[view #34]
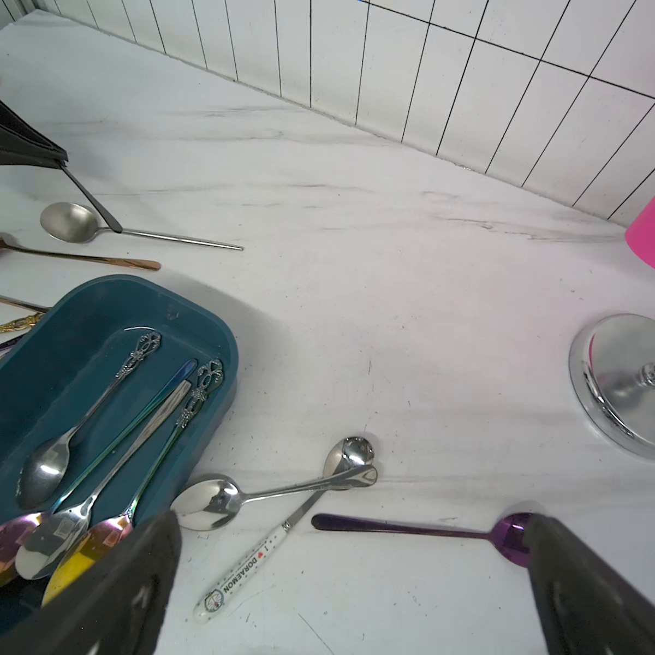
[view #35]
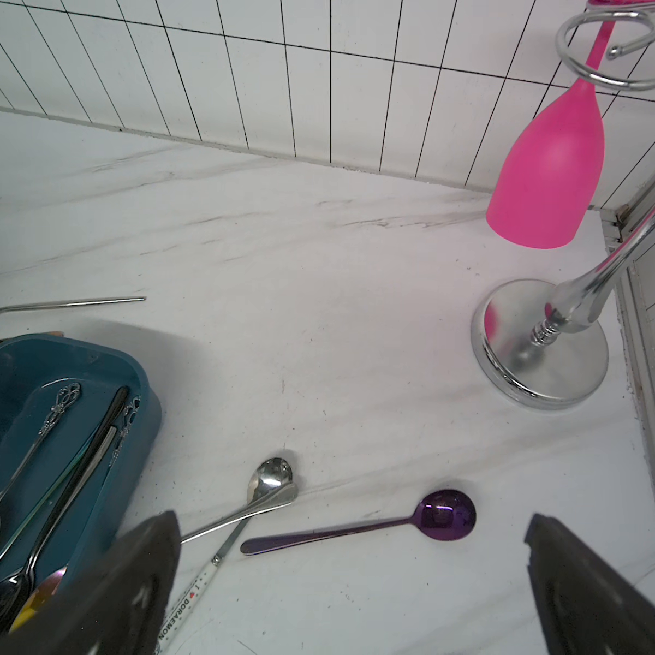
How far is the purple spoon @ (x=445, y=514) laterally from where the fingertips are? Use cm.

8.0 centimeters right, more or less.

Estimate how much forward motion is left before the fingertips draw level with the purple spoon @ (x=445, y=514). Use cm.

Roughly 15.8 centimeters ahead of the tips.

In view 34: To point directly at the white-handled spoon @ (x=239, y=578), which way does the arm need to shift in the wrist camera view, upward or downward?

The answer is down.

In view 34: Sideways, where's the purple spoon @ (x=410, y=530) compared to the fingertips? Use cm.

Just about 4.8 centimeters right.

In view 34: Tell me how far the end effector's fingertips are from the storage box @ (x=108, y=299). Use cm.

34.5 centimeters.

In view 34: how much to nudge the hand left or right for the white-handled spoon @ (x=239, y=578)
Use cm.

Should be 8.9 centimeters left.

